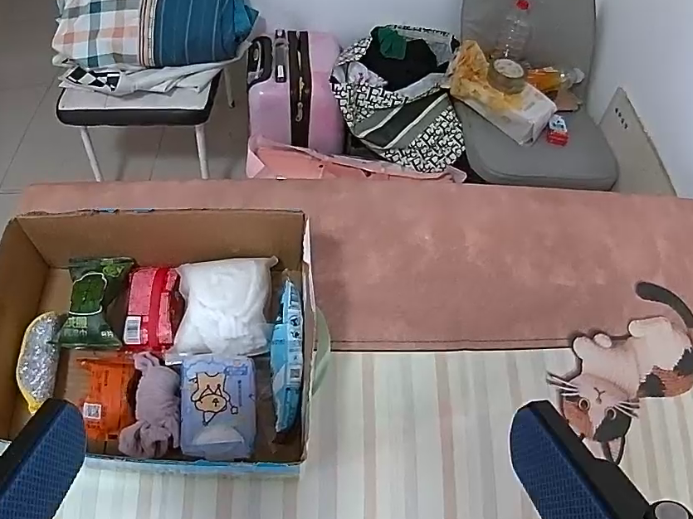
To drag the cat motif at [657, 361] toward the centre of the photo, which way should it be pulled, left or right?
left
With 12 o'clock as straight ahead, which is closer to the direction of the cat motif for a viewer at the camera looking where it looks: 9 o'clock or 3 o'clock?
3 o'clock
